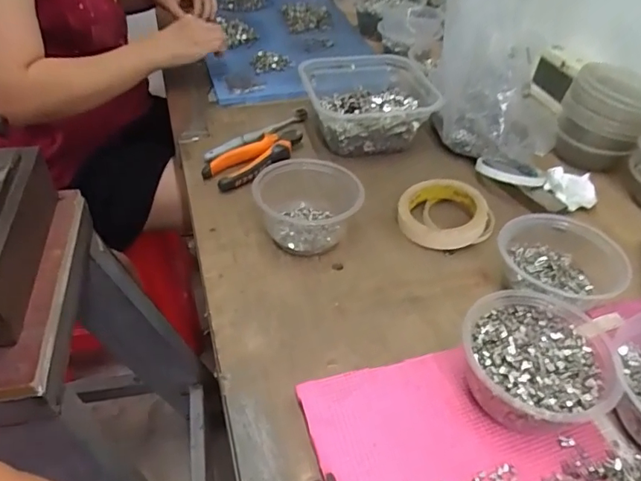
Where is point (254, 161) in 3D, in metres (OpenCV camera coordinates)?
(-0.083, -0.099, 0.639)

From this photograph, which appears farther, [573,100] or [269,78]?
[269,78]

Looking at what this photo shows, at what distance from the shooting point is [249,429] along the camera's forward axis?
0.404 metres

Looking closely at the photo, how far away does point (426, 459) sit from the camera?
379mm

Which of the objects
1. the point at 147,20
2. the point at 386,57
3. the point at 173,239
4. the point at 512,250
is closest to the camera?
the point at 512,250

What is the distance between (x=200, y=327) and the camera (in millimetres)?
1234

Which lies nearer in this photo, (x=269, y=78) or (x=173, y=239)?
(x=269, y=78)

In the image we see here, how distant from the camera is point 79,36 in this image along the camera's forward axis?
86.8cm

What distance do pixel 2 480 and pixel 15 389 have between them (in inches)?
6.44

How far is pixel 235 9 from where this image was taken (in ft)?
3.596

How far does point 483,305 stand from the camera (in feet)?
1.387

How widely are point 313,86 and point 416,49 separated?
211 millimetres

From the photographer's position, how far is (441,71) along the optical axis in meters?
0.678

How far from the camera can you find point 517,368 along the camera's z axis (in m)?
0.383

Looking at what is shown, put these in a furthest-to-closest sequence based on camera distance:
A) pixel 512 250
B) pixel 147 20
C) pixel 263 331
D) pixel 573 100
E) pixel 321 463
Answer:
pixel 147 20, pixel 573 100, pixel 512 250, pixel 263 331, pixel 321 463

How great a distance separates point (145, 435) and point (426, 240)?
0.864 m

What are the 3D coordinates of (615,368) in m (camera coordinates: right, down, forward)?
(0.224, 0.097, 0.387)

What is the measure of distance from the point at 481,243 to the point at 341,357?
0.727 feet

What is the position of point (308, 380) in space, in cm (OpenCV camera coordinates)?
(-1.0, 11.9, 43.1)

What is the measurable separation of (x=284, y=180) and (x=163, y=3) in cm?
55.8

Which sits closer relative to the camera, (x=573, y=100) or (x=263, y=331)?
(x=263, y=331)

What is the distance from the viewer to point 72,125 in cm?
84.0

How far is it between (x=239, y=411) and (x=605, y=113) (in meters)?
0.560
